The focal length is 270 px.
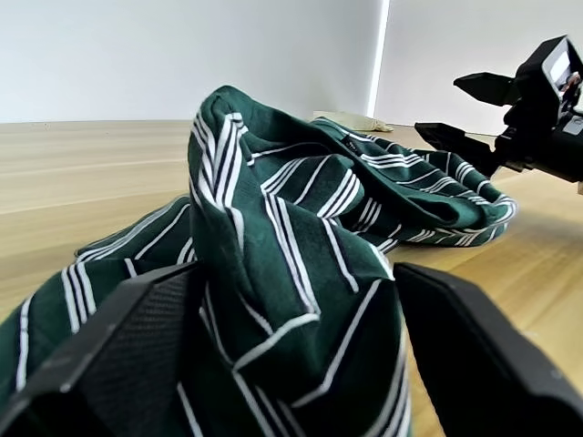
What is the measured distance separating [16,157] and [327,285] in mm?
427

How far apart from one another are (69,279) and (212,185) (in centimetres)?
6.9

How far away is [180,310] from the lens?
7.8 centimetres

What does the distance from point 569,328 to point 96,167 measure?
0.42 metres

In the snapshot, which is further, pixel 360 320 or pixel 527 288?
pixel 527 288

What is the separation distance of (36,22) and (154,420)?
65.8 cm

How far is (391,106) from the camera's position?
3.081ft

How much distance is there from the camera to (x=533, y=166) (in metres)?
0.26

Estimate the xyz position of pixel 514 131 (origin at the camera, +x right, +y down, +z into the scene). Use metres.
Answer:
(0.203, -0.098, 0.256)

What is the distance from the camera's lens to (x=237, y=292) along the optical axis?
88 millimetres

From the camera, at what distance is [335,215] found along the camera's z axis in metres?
0.14

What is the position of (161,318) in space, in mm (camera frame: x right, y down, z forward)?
(-34, 21, 70)

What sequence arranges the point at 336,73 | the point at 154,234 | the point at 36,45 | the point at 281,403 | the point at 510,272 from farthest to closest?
the point at 336,73
the point at 36,45
the point at 510,272
the point at 154,234
the point at 281,403

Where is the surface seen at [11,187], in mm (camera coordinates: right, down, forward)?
(-256, -45, 245)

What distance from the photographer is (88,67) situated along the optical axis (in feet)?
1.63

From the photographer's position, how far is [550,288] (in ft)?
0.55

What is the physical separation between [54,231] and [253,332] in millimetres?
181

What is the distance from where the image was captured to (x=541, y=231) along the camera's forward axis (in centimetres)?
23.6

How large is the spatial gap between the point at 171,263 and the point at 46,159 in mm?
320

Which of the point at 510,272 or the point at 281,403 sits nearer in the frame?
the point at 281,403

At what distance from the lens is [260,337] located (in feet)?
0.27

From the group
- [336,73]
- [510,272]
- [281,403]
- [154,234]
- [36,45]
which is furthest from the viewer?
[336,73]

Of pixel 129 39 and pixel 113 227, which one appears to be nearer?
pixel 113 227
